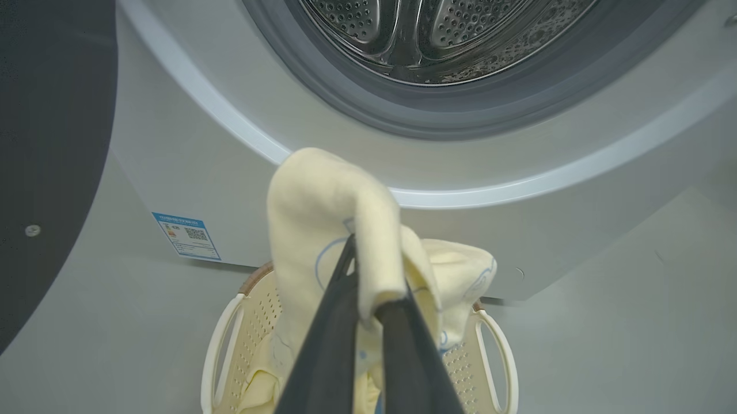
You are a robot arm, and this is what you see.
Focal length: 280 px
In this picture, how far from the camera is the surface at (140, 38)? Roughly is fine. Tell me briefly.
190 millimetres, roughly.
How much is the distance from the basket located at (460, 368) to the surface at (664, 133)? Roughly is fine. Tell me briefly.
312 millimetres or so.
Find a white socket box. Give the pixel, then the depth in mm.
This image doesn't seem to have a white socket box in it.
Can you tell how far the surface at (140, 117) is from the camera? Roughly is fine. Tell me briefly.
Approximately 237 millimetres.
